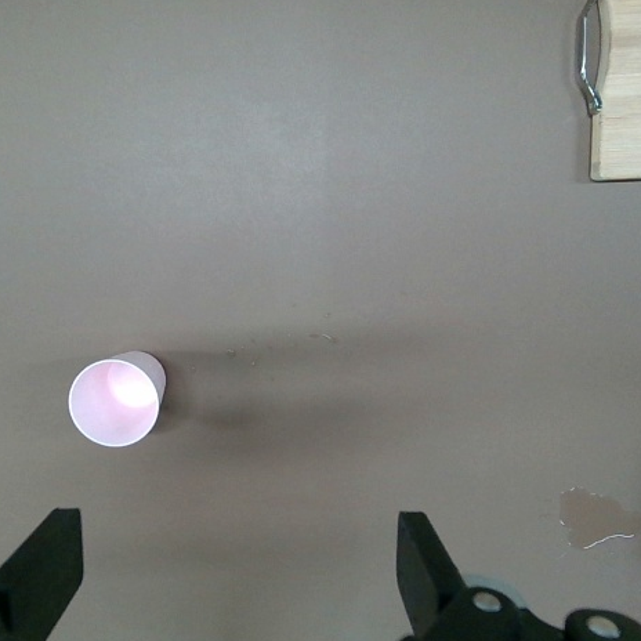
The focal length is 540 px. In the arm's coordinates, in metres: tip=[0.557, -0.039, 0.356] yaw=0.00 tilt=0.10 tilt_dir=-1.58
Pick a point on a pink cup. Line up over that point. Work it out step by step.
Pink cup: at (116, 401)
Where the gripper would land: (266, 314)
Error right in the picture ~ -0.150 m
Error up in the picture ~ -0.082 m
Picture right, in the arm's axes = (cos(yaw), sin(yaw)) = (cos(0.00), sin(0.00)) = (1.000, 0.000)
Picture up, in the arm's axes = (-sin(yaw), cos(yaw)) = (0.000, 1.000)
Move = error right * picture right + error up * picture up = -0.150 * (1.000, 0.000) + (-0.082) * (0.000, 1.000) = (-0.150, -0.082) m
Target = tip + move = (0.557, -0.039) + (-0.150, -0.082) = (0.407, -0.121) m
Length of the move = sqrt((-0.150)**2 + (-0.082)**2) = 0.171 m
Already lined up (within 0.02 m)? 0.171 >= 0.02, so no
